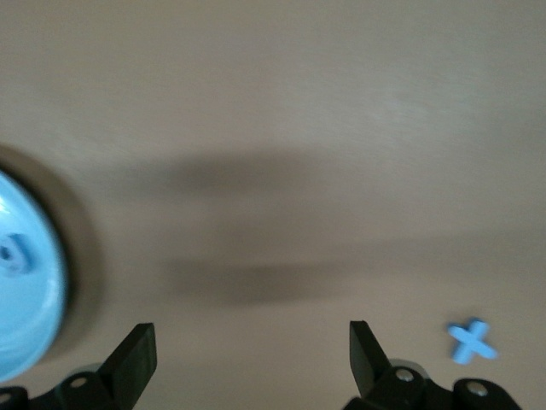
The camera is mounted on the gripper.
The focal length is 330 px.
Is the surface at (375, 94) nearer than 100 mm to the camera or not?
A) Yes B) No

B) No

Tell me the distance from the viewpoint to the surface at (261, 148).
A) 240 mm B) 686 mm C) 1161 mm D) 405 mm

A) 240 mm

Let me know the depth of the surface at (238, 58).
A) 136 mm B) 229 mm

B) 229 mm

